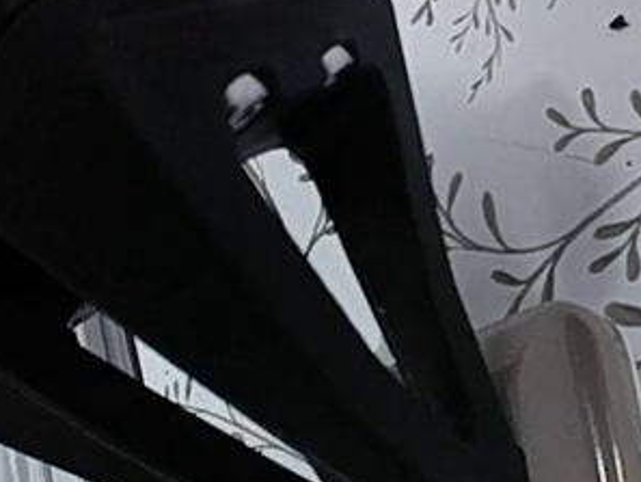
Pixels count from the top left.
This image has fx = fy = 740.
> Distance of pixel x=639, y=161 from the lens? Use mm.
About 122 millimeters.
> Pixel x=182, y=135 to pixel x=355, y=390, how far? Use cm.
About 3.1 centimeters.
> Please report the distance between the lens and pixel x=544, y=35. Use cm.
About 14.8 centimeters.
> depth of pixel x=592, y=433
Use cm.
About 9.3 centimeters.
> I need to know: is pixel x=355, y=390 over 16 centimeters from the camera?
No.
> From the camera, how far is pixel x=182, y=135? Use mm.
About 62 millimeters.
